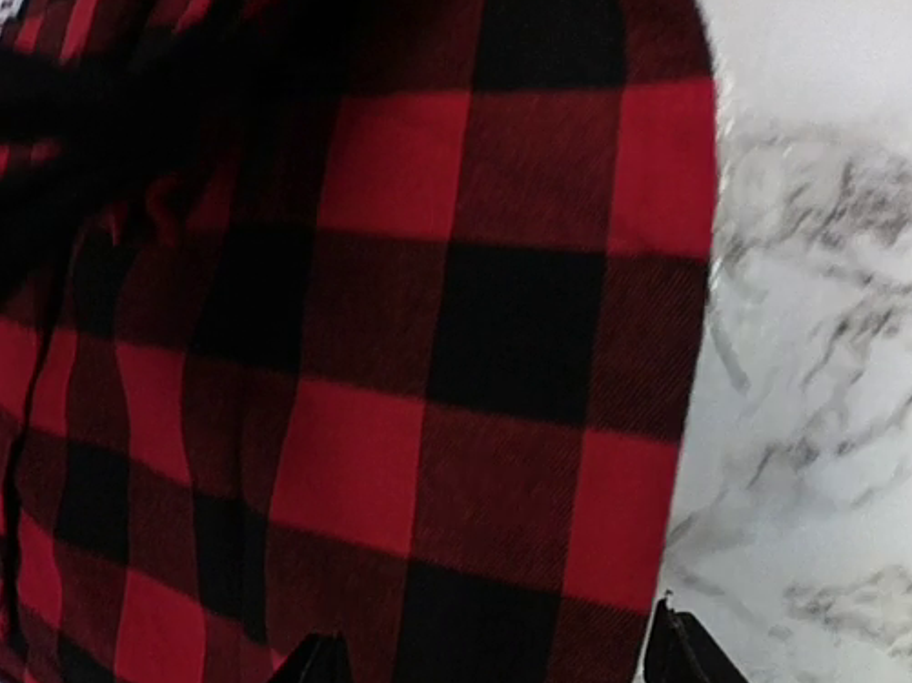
- the check fabric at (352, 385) forward offset from the jaw tips along the gripper's pointing direction: 0.075 m
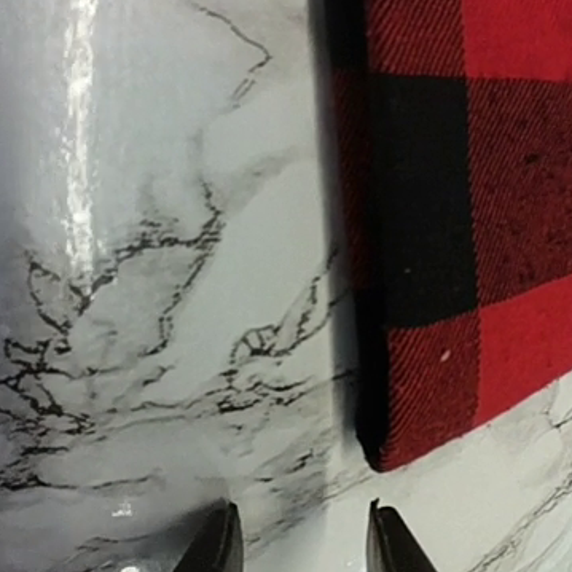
- the red-and-black buffalo-check flannel shirt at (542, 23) forward offset from the jaw tips along the gripper's pointing direction: 0.032 m
